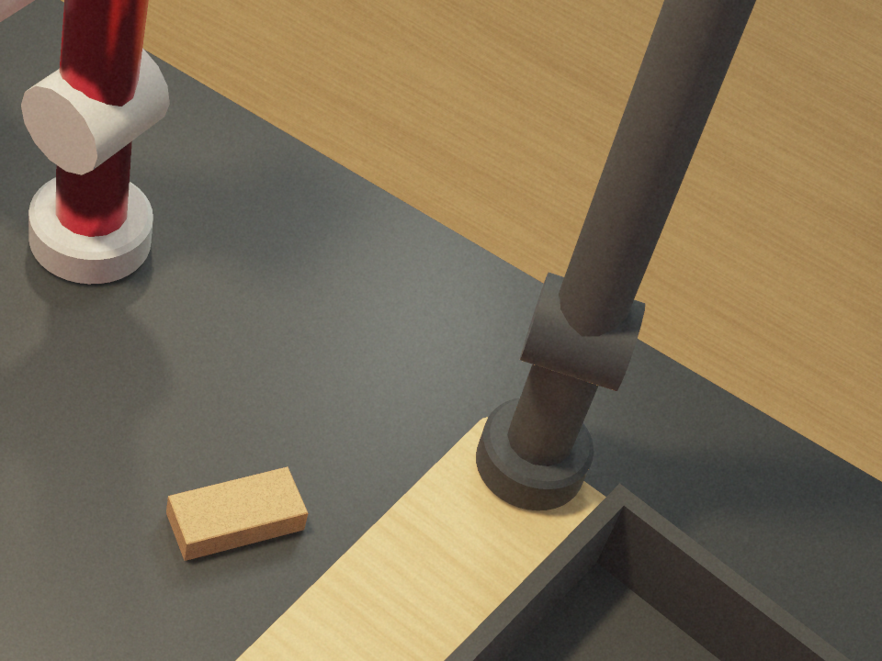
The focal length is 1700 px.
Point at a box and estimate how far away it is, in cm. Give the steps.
Position in the image: (236, 513)
Edge pixels: (172, 529), (299, 496)
Size in the image = √((299 − 172)² + (529 − 496)²) = 131 px
Real size ≈ 8.8 cm
Distance = focal length × real size ÷ size in the image = 1700 × 8.8 ÷ 131 = 114.2 cm
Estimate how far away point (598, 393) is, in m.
1.28
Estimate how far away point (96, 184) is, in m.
1.20
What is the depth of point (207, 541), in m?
1.12
